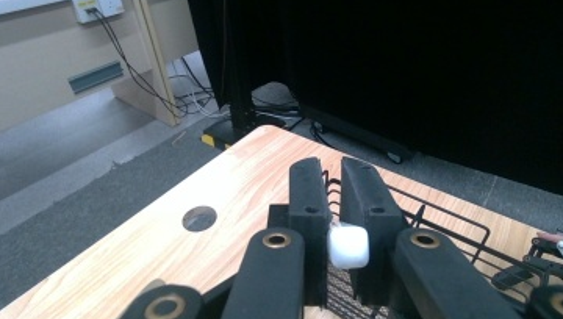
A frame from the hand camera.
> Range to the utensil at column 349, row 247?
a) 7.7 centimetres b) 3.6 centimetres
a) 7.7 centimetres
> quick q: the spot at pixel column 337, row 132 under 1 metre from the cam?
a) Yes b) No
b) No
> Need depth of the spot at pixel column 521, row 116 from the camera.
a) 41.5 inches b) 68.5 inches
a) 41.5 inches
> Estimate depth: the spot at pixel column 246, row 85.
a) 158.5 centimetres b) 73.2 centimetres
a) 158.5 centimetres
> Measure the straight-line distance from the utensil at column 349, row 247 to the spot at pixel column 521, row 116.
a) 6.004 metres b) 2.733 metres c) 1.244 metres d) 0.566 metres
c) 1.244 metres
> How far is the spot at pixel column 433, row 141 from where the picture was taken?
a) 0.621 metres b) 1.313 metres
b) 1.313 metres
